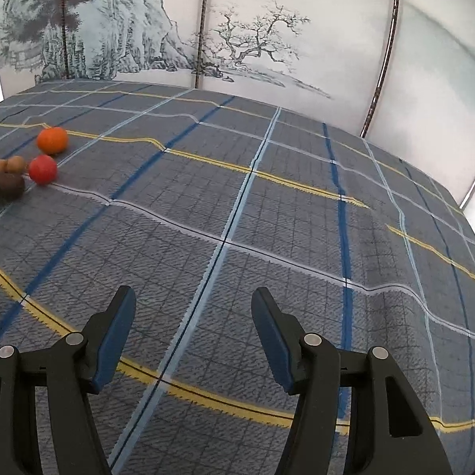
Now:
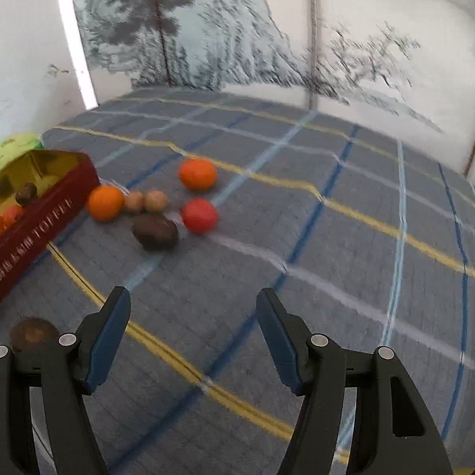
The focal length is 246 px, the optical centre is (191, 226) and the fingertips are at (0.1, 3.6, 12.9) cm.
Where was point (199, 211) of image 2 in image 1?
[39, 163]
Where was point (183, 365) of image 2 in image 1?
[4, 279]
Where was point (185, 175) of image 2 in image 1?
[40, 142]
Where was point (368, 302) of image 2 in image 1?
[197, 224]
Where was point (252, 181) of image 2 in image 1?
[101, 142]
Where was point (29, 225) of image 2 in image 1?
out of view
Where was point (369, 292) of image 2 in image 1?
[199, 216]
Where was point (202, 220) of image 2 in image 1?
[40, 170]
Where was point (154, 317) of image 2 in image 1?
out of view
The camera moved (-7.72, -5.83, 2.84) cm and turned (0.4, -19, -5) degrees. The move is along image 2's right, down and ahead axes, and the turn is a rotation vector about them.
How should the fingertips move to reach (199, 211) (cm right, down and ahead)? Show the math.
Same point in image 1: (39, 163)
Lens distortion: too large to triangulate
Depth by eye ≈ 21.5 cm
Right of the camera = (x - centre x) * depth / focal length = (199 - 191) * 21.5 / 246 = 0.7 cm
Down from the camera = (y - centre y) * depth / focal length = (211 - 226) * 21.5 / 246 = -1.3 cm
From the fingertips = (right, down, depth) - fingertips = (0.7, -1.3, 21.5) - (0.1, 3.6, 12.9) = (0.6, -4.9, 8.6) cm
Would closing now pinch that exact spot? no
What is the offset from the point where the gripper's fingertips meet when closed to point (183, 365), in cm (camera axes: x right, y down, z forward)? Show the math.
Same point in image 1: (4, 279)
Lens distortion: too large to triangulate
Depth by eye ≈ 14.1 cm
Right of the camera ≈ -0.5 cm
Down from the camera ≈ 9.0 cm
From the fingertips = (right, down, depth) - fingertips = (-0.5, 9.0, 14.1) - (0.1, 3.6, 12.9) = (-0.6, 5.4, 1.2) cm
Would closing now pinch that exact spot? no
